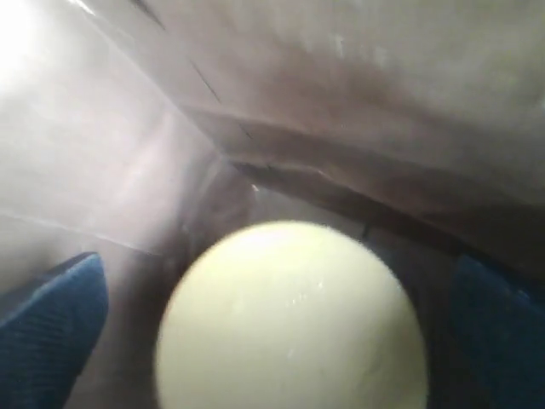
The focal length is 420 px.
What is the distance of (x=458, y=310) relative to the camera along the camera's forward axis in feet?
0.302

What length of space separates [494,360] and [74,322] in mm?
80

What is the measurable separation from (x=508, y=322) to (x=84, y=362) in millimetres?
82

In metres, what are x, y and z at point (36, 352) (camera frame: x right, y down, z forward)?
(-0.039, 0.027, 0.070)

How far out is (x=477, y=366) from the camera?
8.4 centimetres

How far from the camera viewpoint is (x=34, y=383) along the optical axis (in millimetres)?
67

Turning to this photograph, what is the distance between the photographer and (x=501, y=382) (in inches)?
2.98

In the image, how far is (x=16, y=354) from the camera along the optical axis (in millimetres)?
66

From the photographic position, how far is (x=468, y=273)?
96 mm

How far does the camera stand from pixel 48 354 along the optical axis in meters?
0.072

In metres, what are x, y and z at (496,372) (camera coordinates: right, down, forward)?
(0.041, 0.034, 0.077)

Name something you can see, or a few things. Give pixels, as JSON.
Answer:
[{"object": "yellow-lidded jar", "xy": [289, 324]}]

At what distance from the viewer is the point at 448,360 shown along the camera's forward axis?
99 mm
